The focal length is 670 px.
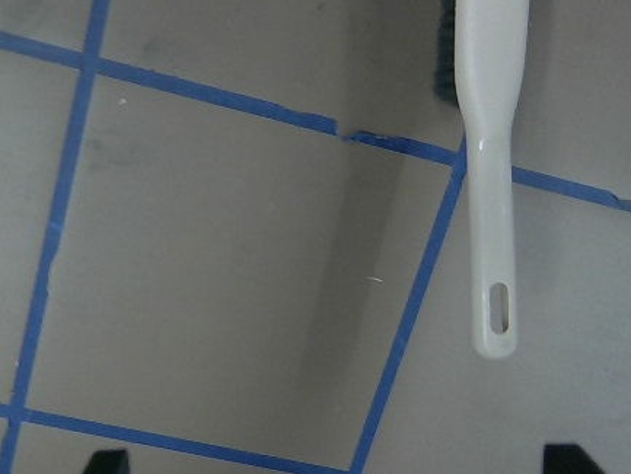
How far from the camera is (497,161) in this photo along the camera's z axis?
0.37 m

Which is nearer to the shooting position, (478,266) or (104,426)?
(478,266)

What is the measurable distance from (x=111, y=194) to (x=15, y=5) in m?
0.12

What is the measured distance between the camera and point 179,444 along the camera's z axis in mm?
472

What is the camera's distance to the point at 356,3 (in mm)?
399

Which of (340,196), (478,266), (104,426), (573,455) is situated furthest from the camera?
(104,426)

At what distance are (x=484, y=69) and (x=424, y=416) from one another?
249mm

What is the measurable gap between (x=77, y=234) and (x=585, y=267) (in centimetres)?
33.6

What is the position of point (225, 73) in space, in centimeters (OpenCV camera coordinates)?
(-5.5, -9.9, 40.2)

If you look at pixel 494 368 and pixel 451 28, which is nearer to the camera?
pixel 451 28

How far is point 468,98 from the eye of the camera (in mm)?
370

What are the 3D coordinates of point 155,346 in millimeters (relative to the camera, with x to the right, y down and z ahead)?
(-107, 73, 449)

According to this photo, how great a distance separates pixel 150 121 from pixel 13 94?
8.2 cm

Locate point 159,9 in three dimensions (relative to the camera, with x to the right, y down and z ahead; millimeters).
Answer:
(-91, -133, 388)

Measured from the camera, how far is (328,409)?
47.6cm

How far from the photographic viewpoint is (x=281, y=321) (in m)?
0.45

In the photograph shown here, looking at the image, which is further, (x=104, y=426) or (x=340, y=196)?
(x=104, y=426)

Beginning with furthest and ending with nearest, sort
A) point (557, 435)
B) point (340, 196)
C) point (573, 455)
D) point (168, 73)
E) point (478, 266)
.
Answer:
1. point (557, 435)
2. point (340, 196)
3. point (168, 73)
4. point (478, 266)
5. point (573, 455)

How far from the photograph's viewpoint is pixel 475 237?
368mm

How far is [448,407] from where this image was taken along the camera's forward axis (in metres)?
0.49

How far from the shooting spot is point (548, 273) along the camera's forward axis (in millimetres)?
463

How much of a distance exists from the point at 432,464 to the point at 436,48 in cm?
29.3

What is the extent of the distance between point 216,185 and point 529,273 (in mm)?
218
